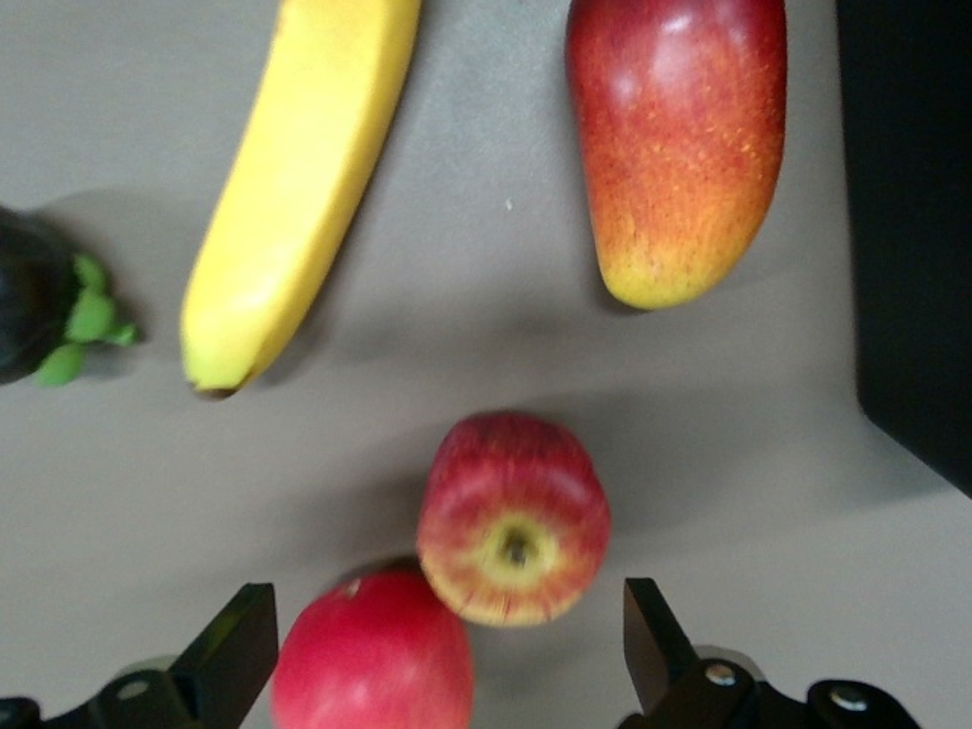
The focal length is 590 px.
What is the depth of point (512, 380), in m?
0.238
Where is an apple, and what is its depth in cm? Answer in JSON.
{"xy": [512, 518], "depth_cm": 18.7}
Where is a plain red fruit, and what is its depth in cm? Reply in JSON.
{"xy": [372, 656], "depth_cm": 20.8}
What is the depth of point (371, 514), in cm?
25.4
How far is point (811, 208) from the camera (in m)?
0.222
